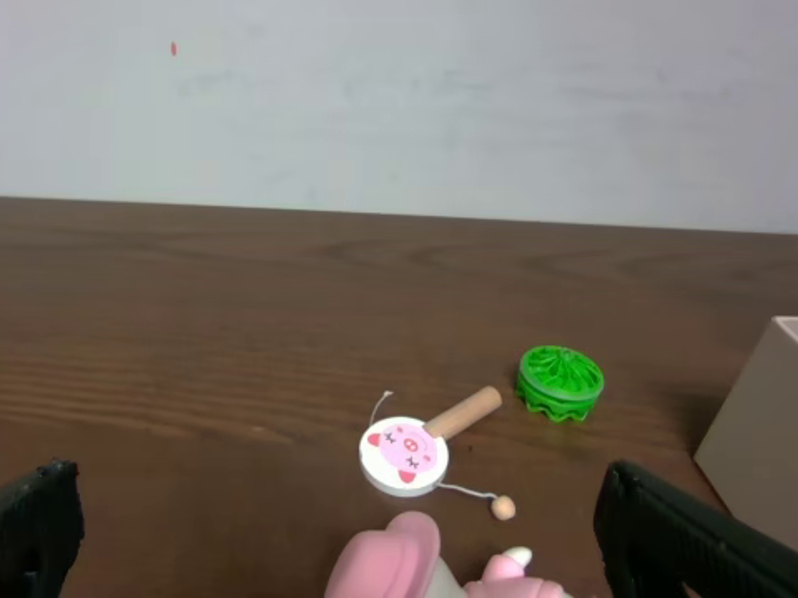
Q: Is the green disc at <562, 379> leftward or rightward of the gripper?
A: Right
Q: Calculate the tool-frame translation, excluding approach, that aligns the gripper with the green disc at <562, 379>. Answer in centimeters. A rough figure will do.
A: Right by 15 centimeters / down by 12 centimeters
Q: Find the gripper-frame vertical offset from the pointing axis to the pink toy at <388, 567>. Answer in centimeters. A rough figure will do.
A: Down by 11 centimeters
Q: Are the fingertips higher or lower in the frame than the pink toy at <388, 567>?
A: Higher
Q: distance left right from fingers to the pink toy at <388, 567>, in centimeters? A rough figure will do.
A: Right by 2 centimeters
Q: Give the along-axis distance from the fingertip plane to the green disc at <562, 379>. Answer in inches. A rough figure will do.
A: 8 inches
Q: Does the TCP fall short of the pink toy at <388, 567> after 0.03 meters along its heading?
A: Yes
